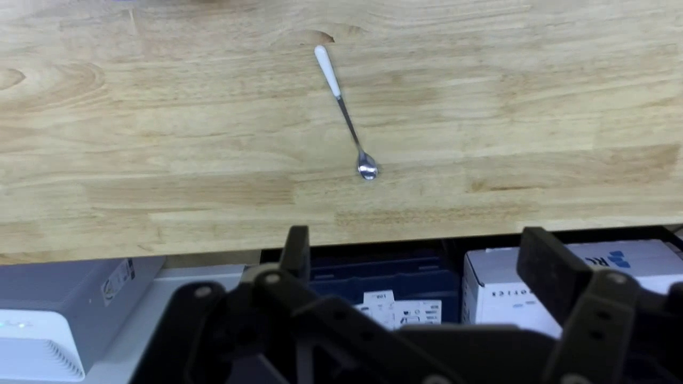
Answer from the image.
### How far away does the surface at (170, 319) sit from the point where this was shot? Answer in millimeters.
96 mm

### How far is the surface at (229, 61) to the spoon located at (344, 112)? Answer in millimeters.
148 mm

### what's the real distance the surface at (196, 154) to the wooden table located at (160, 134)
Answer in millimeters.
49 mm

### Is the surface at (453, 184) at a shallower depth than the surface at (229, 61)? Return a boolean.
False

### What's the z-distance of the wooden table located at (160, 134) from the camera? Answer in millimeters.
497 mm

### camera to the spoon located at (344, 112) distance pls
Answer in millimeters.
482 mm

### Tell me the distance between the camera and the surface at (366, 159). Answer in millimeters.
504 mm

### What's the camera depth reading for the surface at (577, 61)? Answer in millimeters.
459 mm

